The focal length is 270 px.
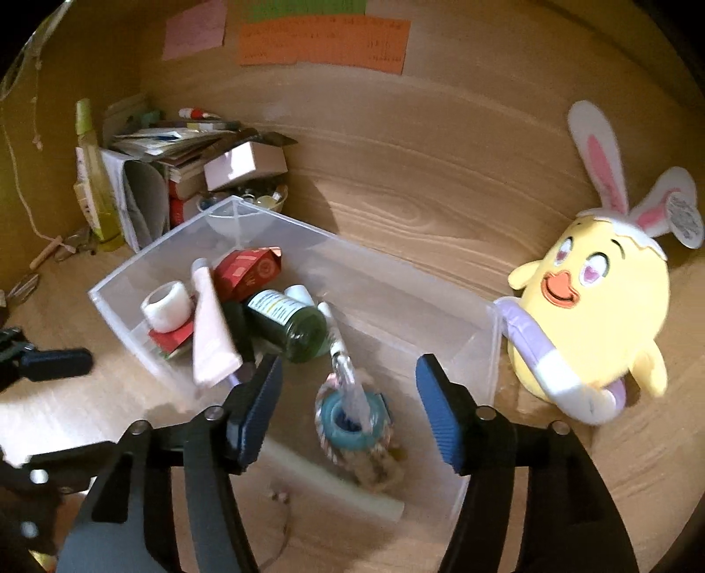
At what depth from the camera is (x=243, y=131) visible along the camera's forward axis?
0.809 ft

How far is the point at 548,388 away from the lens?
0.461 feet

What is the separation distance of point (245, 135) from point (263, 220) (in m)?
0.116

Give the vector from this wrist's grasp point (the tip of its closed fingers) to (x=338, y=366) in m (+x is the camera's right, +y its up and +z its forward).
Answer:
(-0.007, -0.012, 0.045)

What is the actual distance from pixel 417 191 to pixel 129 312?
29.8 cm

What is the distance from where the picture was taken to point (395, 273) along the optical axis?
0.201 m

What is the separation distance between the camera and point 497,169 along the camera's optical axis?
0.222 m

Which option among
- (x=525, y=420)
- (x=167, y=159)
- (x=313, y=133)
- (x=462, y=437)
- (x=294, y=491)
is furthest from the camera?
(x=313, y=133)

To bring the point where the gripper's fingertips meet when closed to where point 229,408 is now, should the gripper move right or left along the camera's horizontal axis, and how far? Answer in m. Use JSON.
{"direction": "left", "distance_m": 0.038}

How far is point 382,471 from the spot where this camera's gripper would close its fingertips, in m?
0.073

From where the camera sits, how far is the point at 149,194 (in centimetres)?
23.3

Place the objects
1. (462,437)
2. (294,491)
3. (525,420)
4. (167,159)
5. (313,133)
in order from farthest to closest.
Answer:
(313,133)
(167,159)
(525,420)
(294,491)
(462,437)

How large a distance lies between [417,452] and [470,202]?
0.795 ft

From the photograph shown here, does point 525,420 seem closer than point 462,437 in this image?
No

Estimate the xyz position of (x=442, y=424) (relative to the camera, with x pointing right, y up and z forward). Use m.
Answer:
(0.032, -0.044, 0.080)

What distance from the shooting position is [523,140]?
191 mm

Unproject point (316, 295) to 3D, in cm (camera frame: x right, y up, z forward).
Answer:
(-3.0, -0.2, 26.1)

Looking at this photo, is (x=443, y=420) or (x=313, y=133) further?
(x=313, y=133)

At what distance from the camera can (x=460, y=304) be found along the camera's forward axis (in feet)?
0.626

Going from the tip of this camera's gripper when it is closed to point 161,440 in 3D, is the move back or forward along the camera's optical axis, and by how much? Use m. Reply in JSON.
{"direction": "back", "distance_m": 0.069}

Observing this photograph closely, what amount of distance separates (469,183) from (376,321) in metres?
0.171

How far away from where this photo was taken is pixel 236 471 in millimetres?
60

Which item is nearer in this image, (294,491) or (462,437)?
(462,437)

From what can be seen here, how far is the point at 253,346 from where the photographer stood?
0.606 ft

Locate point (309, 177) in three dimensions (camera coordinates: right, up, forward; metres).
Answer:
(-0.046, 0.139, 0.308)

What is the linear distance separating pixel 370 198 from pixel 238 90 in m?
0.227

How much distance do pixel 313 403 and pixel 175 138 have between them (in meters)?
0.289
